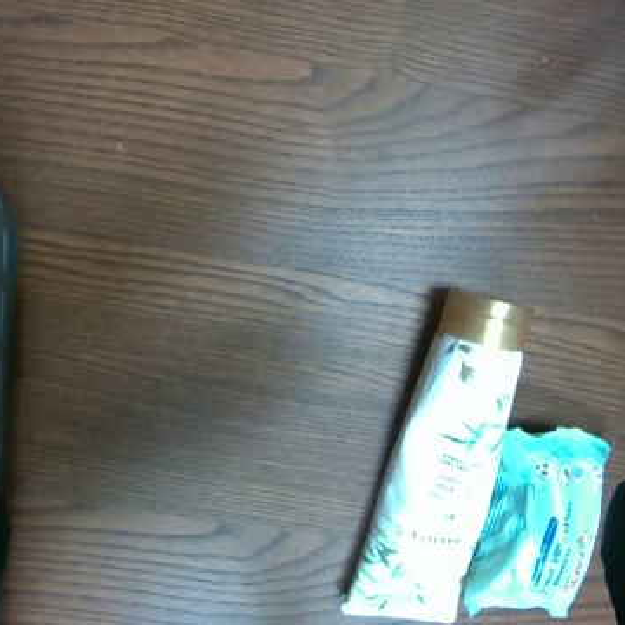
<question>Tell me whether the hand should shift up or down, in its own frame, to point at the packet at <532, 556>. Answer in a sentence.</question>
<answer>In the gripper frame, the vertical direction toward the packet at <532, 556> is down.</answer>
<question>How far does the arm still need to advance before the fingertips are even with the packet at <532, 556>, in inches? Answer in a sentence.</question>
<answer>Ignoring sideways offset, the packet at <532, 556> is ahead of the fingertips along the gripper's pointing direction by 6 in.</answer>
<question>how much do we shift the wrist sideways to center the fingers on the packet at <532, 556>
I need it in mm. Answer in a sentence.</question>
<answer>The sideways correction needed to align the end effector with the packet at <532, 556> is 138 mm to the right.</answer>
